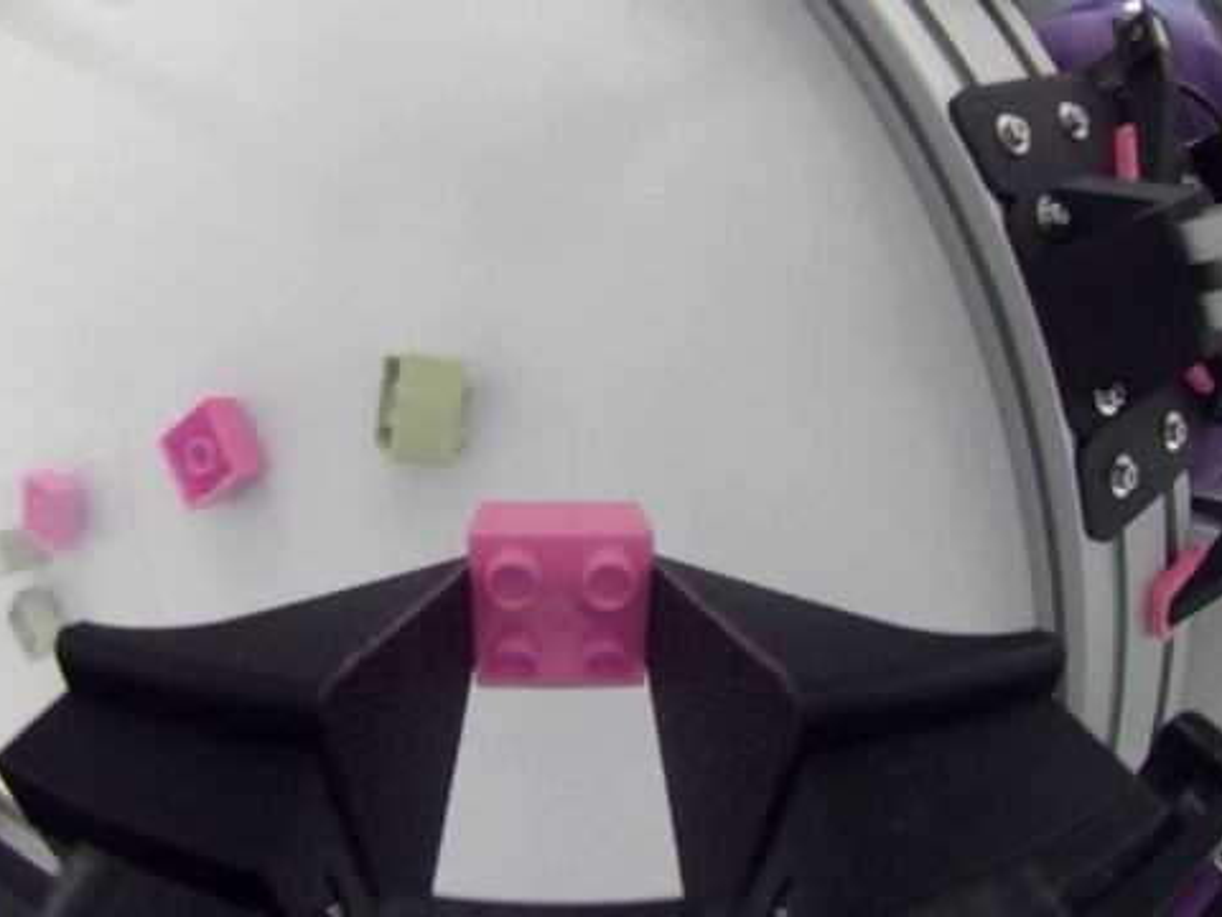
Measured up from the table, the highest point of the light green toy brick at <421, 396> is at 3 centimeters.
